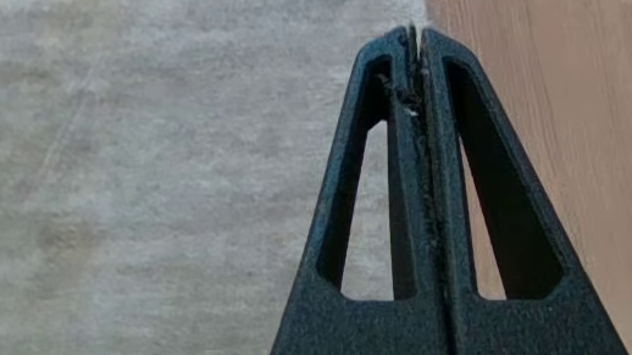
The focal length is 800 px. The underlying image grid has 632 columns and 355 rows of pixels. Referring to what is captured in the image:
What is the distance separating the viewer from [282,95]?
1.001 metres

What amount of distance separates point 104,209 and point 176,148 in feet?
0.361

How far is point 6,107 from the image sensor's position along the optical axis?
40.09 inches

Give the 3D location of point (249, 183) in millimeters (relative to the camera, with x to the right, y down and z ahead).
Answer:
(-77, 6, 936)

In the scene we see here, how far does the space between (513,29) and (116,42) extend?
1.748 feet

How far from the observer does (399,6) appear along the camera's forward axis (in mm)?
1063

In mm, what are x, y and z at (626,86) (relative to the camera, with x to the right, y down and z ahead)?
(392, -115, 981)

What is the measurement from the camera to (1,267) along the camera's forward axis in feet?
2.960

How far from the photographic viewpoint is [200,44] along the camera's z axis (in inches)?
41.48

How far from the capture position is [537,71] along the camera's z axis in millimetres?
1003

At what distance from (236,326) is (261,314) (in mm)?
29

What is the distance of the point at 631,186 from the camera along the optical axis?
0.907m

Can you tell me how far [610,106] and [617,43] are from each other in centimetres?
10.9

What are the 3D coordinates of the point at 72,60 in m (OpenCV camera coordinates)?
(-0.323, -0.156, 1.054)

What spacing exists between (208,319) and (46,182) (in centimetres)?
27.0

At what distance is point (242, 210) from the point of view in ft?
3.008

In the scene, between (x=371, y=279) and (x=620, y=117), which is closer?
(x=371, y=279)

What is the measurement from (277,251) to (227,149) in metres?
0.151

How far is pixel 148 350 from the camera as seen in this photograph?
2.752 feet
